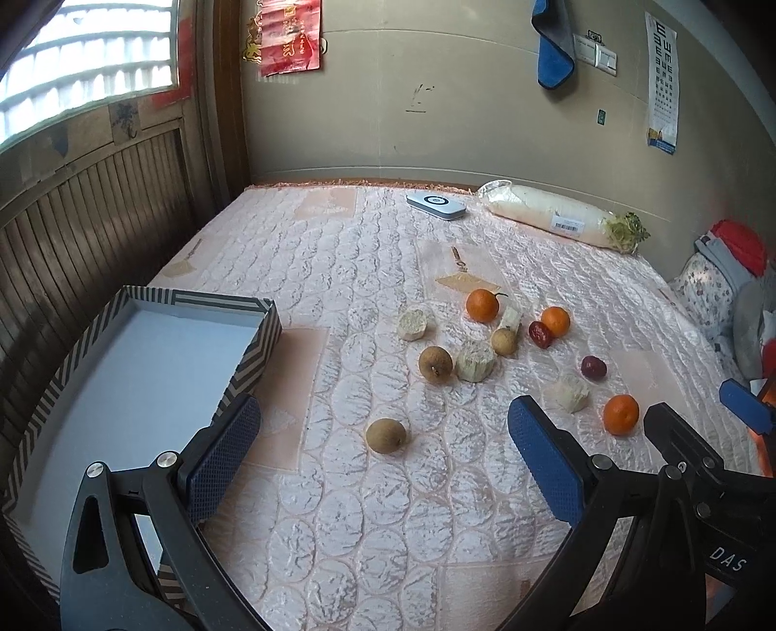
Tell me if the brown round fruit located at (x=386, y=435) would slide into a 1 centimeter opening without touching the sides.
No.
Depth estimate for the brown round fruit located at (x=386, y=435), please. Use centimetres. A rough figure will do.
18
